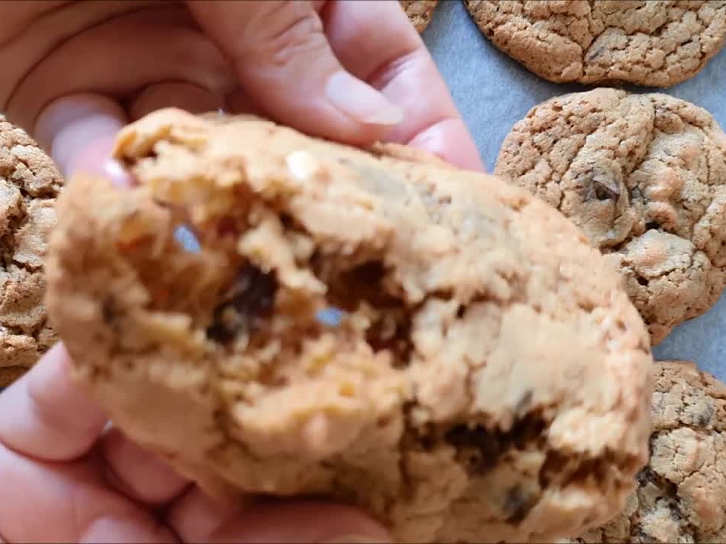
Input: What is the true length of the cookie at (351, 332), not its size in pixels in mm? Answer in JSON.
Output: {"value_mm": 93}
